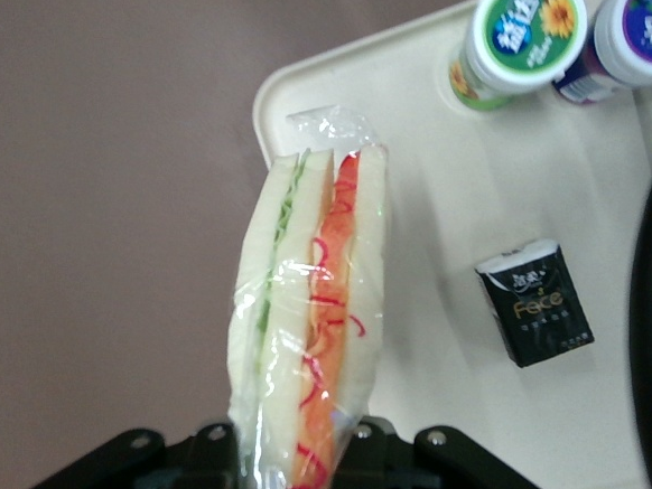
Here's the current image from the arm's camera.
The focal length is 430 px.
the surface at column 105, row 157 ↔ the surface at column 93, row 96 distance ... 4.5 centimeters
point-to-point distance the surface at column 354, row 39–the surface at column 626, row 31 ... 16.1 centimeters
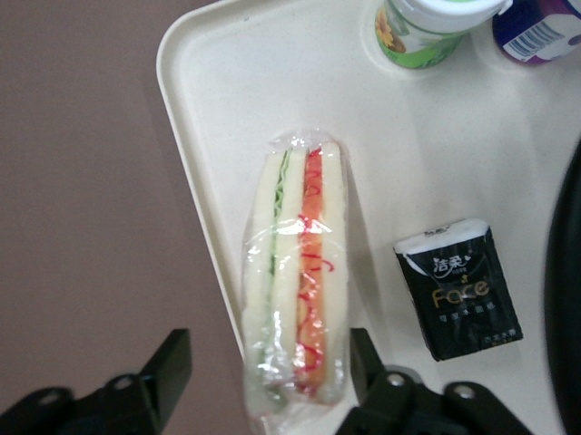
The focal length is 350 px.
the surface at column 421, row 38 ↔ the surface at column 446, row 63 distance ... 5.7 centimeters
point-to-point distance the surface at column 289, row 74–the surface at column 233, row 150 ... 6.0 centimeters
